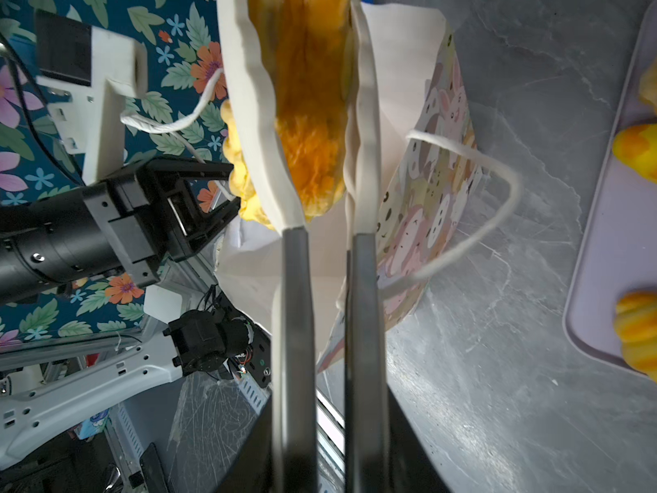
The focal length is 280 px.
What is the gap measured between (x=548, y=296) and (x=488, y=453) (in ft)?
0.642

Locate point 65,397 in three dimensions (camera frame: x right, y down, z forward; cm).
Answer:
(-32.0, 17.1, 34.5)

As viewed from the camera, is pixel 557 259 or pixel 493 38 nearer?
pixel 557 259

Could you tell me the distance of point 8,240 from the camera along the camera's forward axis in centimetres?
16.9

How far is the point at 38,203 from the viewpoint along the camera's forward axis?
17.8 centimetres

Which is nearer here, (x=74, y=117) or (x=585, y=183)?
(x=74, y=117)

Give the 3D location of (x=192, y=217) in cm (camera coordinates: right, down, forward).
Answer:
(-9.8, -2.0, 20.2)

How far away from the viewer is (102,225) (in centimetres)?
15.9

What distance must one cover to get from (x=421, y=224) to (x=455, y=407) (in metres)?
0.278

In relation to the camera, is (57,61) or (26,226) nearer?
(57,61)

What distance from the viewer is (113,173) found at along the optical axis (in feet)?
0.588

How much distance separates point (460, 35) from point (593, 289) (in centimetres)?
36.1

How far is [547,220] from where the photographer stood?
33.1 centimetres

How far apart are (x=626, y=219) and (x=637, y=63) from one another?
16.7cm

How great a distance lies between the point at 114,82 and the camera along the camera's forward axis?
0.527 feet

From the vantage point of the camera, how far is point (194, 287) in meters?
0.654

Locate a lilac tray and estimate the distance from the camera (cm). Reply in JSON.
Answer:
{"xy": [651, 247], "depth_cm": 28.3}

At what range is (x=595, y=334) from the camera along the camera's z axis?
0.990ft
